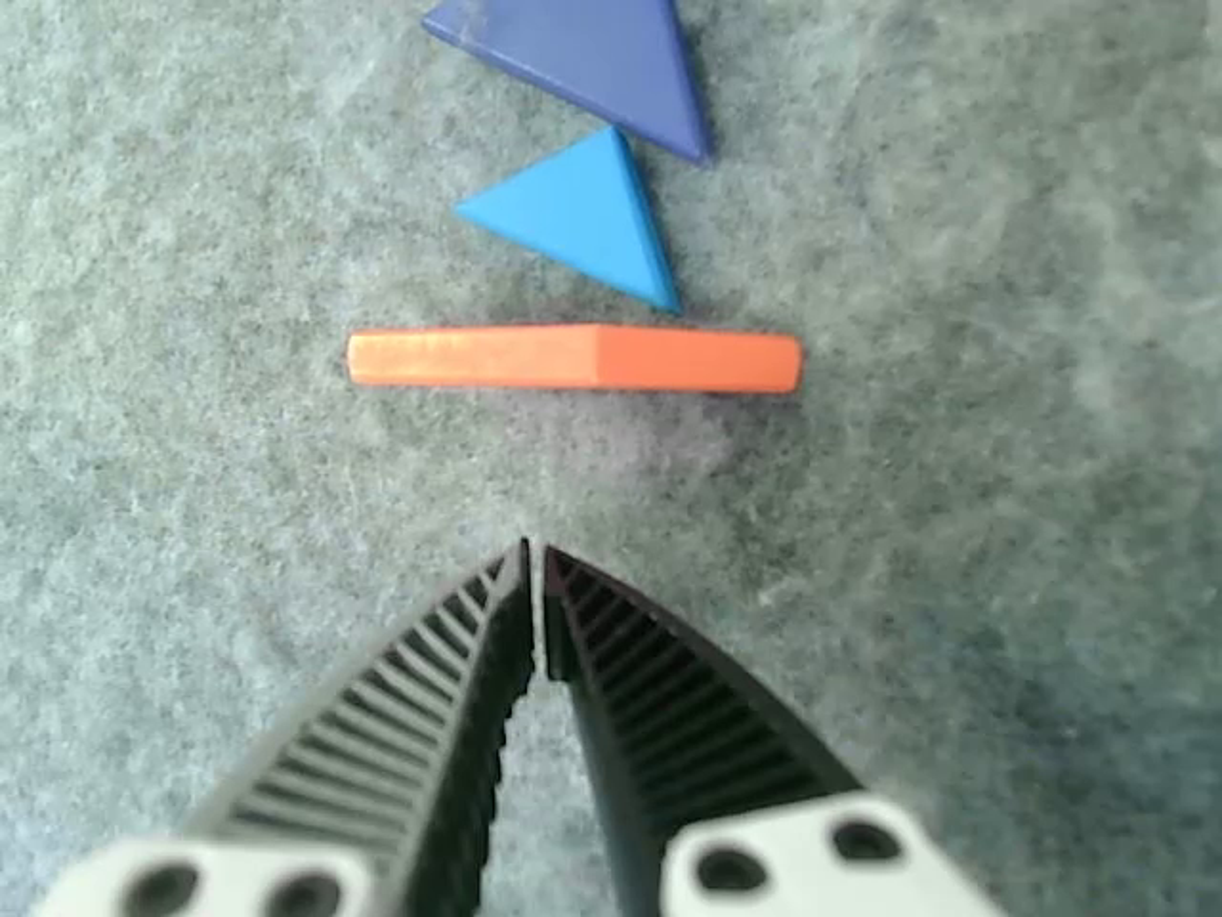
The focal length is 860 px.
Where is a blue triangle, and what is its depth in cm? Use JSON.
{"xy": [583, 213], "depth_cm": 16.5}
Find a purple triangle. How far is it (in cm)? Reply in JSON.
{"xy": [575, 46], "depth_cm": 16.6}
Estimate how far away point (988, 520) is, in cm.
14.6
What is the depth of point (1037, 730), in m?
0.143
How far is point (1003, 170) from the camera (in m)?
0.147
